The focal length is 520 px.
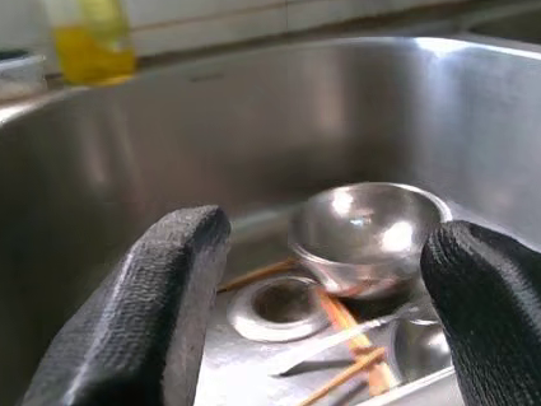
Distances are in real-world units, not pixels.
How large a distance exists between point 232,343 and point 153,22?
1.140ft

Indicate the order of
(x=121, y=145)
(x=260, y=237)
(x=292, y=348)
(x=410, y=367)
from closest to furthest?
(x=410, y=367), (x=292, y=348), (x=121, y=145), (x=260, y=237)

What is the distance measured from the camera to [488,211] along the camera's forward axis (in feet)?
1.665

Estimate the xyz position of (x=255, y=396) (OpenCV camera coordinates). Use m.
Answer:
(-0.011, 0.152, 0.415)

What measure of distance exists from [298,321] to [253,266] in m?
0.096

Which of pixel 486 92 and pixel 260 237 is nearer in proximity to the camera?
pixel 486 92

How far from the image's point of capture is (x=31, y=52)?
528 mm

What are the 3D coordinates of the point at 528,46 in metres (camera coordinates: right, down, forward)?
(0.228, -0.138, 0.439)

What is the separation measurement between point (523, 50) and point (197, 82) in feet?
1.030

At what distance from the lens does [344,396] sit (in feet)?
1.299

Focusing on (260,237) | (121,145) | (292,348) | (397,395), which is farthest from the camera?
(260,237)

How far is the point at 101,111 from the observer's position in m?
0.502

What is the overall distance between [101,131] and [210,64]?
0.434 feet

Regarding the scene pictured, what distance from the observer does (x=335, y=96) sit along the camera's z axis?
570mm

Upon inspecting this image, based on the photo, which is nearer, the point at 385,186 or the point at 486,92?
the point at 486,92

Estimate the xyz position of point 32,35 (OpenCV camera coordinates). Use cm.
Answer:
(-24.0, -17.0, 52.6)

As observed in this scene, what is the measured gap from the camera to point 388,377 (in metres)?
0.395

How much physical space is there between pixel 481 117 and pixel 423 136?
0.074 meters

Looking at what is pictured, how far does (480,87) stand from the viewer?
1.558 ft

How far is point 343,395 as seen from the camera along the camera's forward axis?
0.398 meters

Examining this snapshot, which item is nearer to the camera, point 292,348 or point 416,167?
point 292,348

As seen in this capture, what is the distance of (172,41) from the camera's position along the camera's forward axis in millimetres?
575

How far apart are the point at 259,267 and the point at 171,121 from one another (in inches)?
7.07
